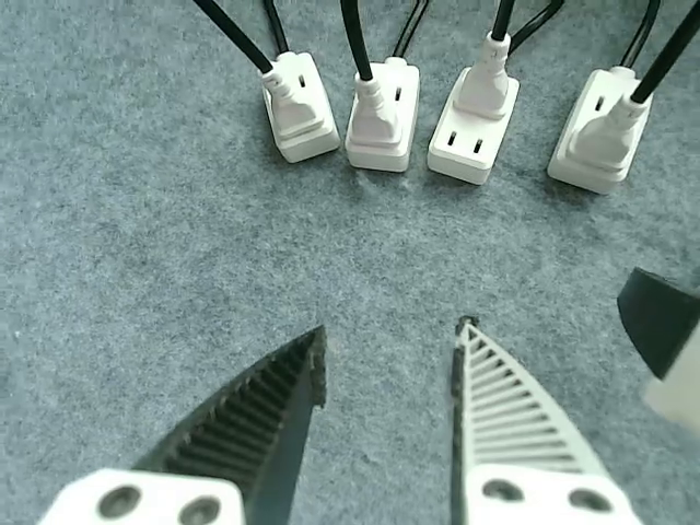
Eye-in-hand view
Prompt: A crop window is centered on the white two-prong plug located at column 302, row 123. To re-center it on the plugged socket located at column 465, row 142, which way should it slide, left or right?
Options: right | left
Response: right

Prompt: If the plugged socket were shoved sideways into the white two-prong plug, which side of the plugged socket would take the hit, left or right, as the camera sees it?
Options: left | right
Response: left

